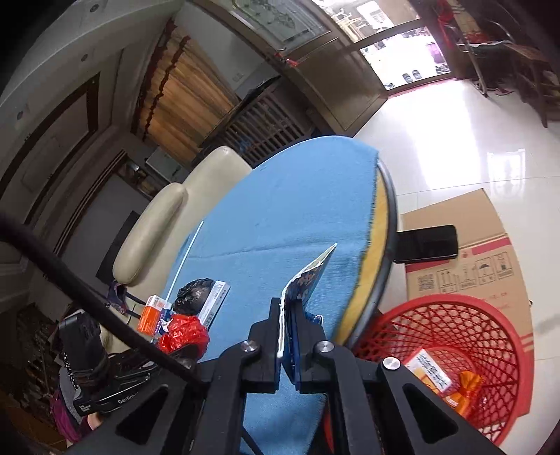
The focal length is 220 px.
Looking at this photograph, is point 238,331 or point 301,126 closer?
point 238,331

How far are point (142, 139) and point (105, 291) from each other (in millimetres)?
3511

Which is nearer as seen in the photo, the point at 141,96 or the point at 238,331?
the point at 238,331

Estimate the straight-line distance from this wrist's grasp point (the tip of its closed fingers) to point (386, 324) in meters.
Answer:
0.171

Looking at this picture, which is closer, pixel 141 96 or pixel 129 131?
pixel 141 96

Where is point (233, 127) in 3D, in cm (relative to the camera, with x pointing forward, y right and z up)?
(218.0, -57.9, 137.8)

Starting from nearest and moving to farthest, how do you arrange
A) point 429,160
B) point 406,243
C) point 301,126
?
1. point 406,243
2. point 429,160
3. point 301,126

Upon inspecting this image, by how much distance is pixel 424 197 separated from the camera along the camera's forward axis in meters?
0.938

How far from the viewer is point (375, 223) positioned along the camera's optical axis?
264mm

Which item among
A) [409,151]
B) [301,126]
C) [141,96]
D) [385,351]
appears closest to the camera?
[385,351]

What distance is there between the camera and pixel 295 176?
1.693ft

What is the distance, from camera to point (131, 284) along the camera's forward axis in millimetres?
744

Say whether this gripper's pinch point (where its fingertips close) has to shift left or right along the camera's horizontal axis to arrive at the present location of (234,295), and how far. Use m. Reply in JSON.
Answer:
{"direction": "left", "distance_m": 0.094}

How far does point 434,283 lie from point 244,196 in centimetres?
60.7

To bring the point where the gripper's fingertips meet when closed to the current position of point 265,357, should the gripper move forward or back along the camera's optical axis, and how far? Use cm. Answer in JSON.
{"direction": "back", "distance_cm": 5.3}

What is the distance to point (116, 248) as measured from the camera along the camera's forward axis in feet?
11.562

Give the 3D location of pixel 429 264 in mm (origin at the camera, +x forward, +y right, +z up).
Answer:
(345, 280, -34)

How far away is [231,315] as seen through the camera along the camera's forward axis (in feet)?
1.195

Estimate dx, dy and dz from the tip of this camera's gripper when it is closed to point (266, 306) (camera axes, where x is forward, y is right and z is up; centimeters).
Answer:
(18.8, -2.7, -5.3)

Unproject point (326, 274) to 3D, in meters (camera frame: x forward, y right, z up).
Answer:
(0.270, 0.054, -0.036)

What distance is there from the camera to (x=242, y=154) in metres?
2.564

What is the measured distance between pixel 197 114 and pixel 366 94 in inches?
103.36

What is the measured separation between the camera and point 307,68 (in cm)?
134.1

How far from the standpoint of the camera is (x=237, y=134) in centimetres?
227.2

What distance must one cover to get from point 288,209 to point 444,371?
41.1 cm

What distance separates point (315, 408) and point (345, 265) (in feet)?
0.567

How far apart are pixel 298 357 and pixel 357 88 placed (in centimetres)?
234.6
